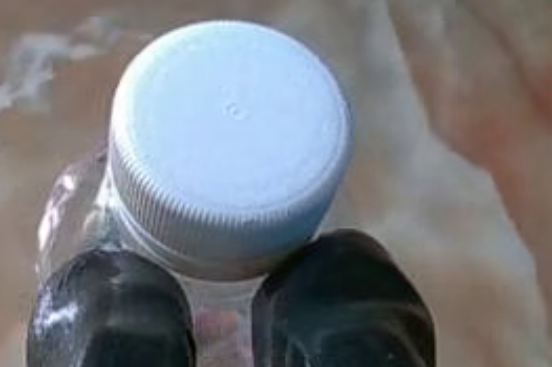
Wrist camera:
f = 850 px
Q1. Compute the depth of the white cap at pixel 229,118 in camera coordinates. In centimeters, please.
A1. 9.7 centimeters

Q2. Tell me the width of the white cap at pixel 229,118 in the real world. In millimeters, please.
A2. 27 millimeters

